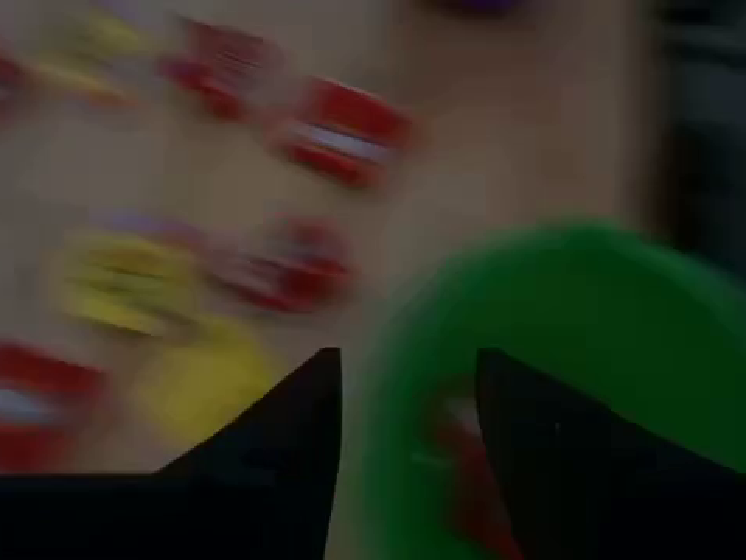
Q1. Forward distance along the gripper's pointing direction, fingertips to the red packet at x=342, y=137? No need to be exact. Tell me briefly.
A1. Roughly 0.27 m ahead of the tips.

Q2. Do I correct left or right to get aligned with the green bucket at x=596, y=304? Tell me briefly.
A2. Right, no doubt.

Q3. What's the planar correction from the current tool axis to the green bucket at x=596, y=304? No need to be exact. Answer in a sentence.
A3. Shift 0.08 m right and 0.02 m down.

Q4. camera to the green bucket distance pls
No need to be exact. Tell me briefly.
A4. 0.20 m, roughly.

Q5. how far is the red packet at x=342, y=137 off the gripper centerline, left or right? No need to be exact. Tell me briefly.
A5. Should be 0.03 m left.

